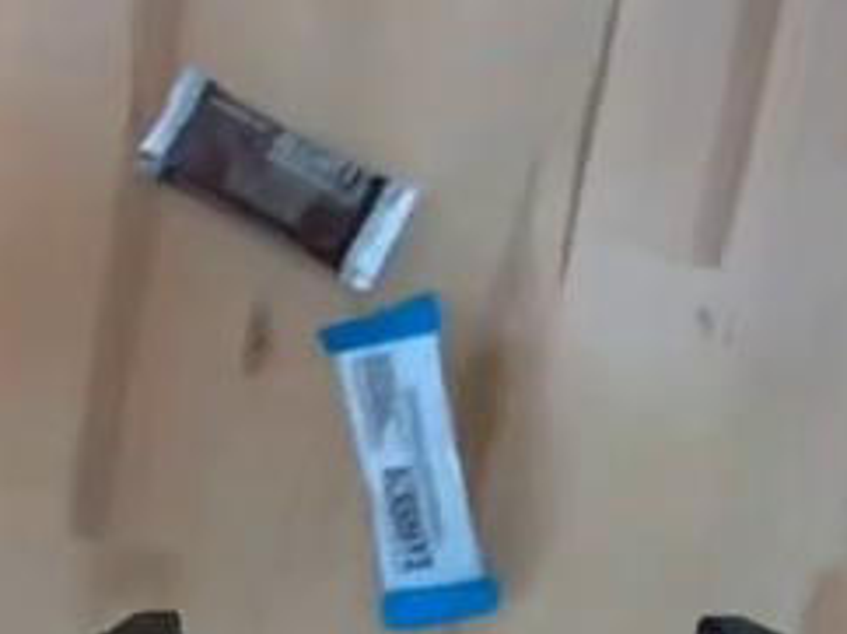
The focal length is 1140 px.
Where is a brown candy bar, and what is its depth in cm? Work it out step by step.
Position in the image: (225, 152)
Endpoints: (161, 118), (396, 243)
Apparent span = sqrt((396 - 161)^2 + (243 - 118)^2) = 266 px
Physical span: about 7.5 cm
Distance from the camera = focal length * physical span / apparent span = 1140 * 7.5 / 266 = 32.1 cm
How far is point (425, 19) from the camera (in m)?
0.317
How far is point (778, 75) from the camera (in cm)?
31.3
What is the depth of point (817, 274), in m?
0.319
